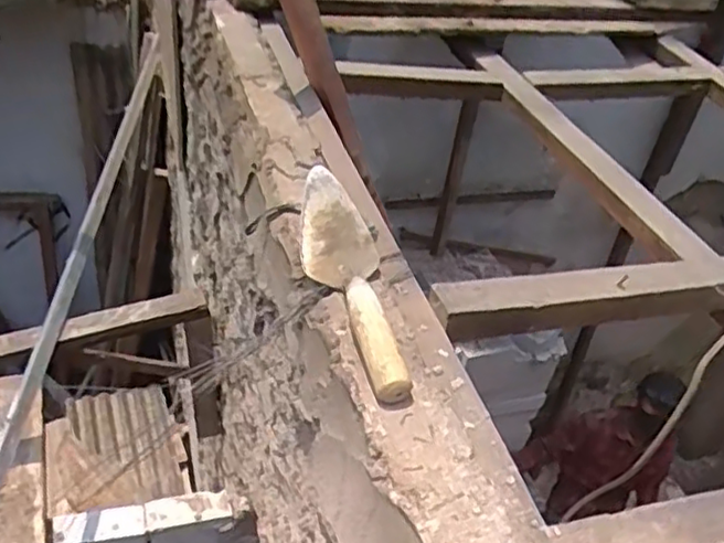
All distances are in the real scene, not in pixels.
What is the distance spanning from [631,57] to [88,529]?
66.52 inches

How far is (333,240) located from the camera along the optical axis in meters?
0.81

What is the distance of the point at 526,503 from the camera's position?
0.66 meters

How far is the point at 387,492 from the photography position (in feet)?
1.96

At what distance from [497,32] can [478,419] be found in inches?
45.45

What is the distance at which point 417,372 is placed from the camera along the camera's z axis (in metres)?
0.72

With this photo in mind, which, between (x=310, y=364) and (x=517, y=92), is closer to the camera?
(x=310, y=364)

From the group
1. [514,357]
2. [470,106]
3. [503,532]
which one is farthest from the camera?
[514,357]

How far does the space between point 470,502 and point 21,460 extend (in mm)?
1367

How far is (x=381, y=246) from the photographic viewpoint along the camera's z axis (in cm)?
84.4

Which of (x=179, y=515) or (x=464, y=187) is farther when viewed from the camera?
(x=464, y=187)

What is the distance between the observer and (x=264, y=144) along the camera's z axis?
101.3cm

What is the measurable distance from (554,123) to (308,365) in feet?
3.16

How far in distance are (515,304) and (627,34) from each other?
118.1 cm

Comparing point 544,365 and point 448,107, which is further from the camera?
point 544,365

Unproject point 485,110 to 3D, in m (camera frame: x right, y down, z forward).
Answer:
(0.410, -0.535, 2.440)

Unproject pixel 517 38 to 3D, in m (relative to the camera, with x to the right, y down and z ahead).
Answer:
(0.352, -0.530, 1.668)

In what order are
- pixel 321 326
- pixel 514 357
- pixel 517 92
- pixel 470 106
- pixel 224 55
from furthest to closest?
1. pixel 514 357
2. pixel 470 106
3. pixel 517 92
4. pixel 224 55
5. pixel 321 326

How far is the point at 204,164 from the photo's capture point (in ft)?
5.30

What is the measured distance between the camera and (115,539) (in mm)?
1588

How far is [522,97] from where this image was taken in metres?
1.49

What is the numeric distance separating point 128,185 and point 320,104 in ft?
5.66

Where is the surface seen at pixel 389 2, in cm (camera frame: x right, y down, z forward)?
(5.8, -57.3, 156.3)
